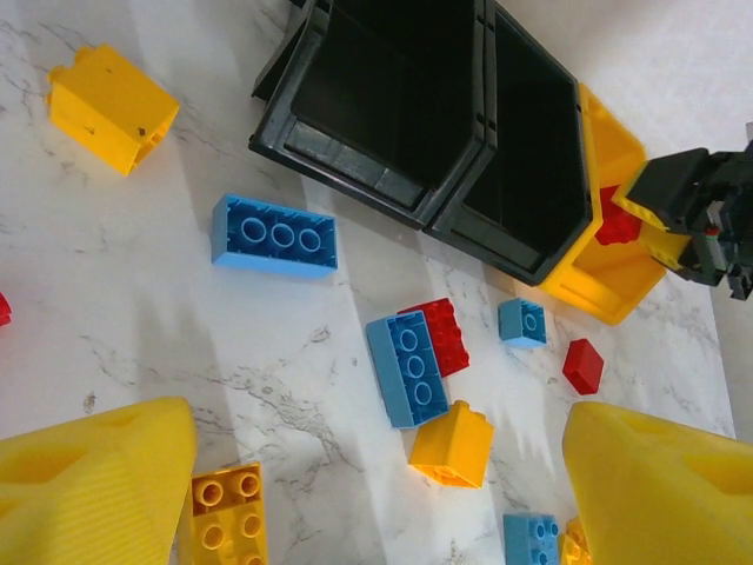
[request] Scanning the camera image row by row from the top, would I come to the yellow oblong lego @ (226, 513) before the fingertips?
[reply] no
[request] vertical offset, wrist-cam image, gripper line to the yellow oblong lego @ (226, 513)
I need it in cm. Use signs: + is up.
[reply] -10.5
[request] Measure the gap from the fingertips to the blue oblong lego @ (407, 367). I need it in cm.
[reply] 17.4
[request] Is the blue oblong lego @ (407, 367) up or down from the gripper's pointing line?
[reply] down
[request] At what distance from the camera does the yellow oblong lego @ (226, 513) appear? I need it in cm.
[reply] 18.9
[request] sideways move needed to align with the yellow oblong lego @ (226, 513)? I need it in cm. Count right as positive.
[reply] -6.3
